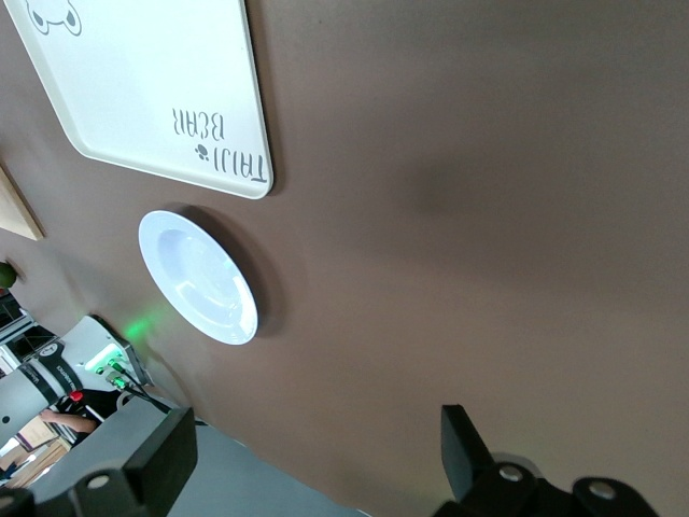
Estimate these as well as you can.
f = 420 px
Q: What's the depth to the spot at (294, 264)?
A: Roughly 49.2 cm.
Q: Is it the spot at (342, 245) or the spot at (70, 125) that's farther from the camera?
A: The spot at (70, 125).
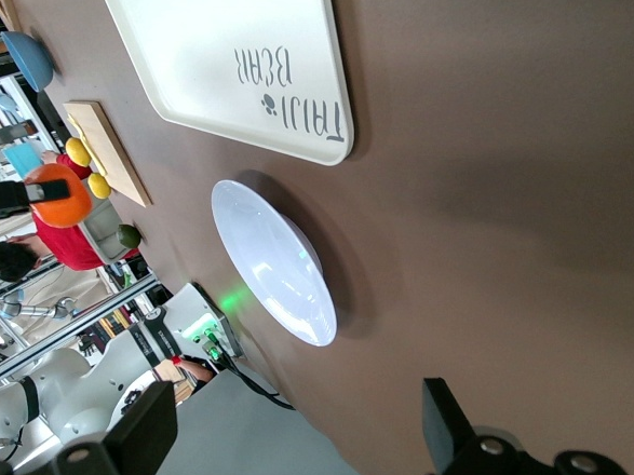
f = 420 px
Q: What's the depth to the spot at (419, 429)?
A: Roughly 48.2 cm.
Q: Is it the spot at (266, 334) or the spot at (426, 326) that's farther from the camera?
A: The spot at (266, 334).
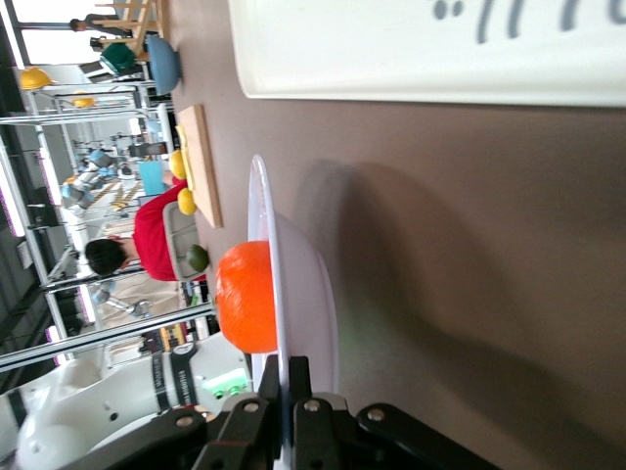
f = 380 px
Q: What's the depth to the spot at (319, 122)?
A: Roughly 25.7 cm.
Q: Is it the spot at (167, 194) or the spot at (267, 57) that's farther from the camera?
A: The spot at (167, 194).
